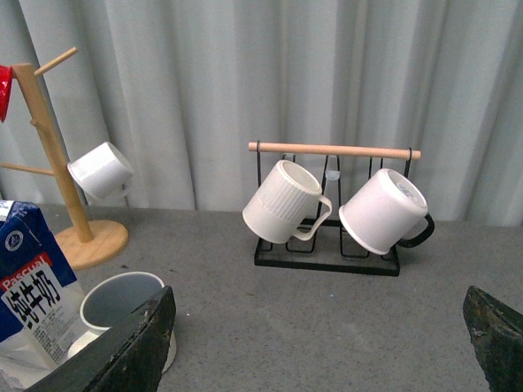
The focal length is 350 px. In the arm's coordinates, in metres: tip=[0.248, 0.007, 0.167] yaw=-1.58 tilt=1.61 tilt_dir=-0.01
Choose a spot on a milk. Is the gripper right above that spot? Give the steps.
Milk: at (31, 293)
Where the gripper would land: below the picture
Error right in the picture: about -0.231 m
Error up in the picture: about 0.161 m
Picture right, in the arm's axes = (cos(yaw), sin(yaw)) = (cos(-1.58), sin(-1.58)) = (-0.009, -1.000)
Picture up, in the arm's axes = (-sin(yaw), cos(yaw)) = (1.000, -0.009)
Move = error right * picture right + error up * picture up = -0.231 * (-0.009, -1.000) + 0.161 * (1.000, -0.009) = (0.163, 0.230) m
New position = tip + move = (0.248, 0.007) + (0.163, 0.230) = (0.411, 0.237) m
Length of the move = sqrt(0.163^2 + 0.230^2) = 0.282 m
Lined up (within 0.02 m)? 0.282 >= 0.02, so no
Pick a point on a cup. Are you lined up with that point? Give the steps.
Cup: at (116, 305)
Where the gripper would land: below the picture
Error right in the picture: about -0.198 m
Error up in the picture: about 0.219 m
Picture right, in the arm's axes = (cos(yaw), sin(yaw)) = (cos(-1.58), sin(-1.58)) = (-0.009, -1.000)
Picture up, in the arm's axes = (-sin(yaw), cos(yaw)) = (1.000, -0.009)
Move = error right * picture right + error up * picture up = -0.198 * (-0.009, -1.000) + 0.219 * (1.000, -0.009) = (0.221, 0.196) m
New position = tip + move = (0.248, 0.007) + (0.221, 0.196) = (0.469, 0.203) m
Length of the move = sqrt(0.221^2 + 0.196^2) = 0.295 m
Lined up (within 0.02 m)? 0.295 >= 0.02, so no
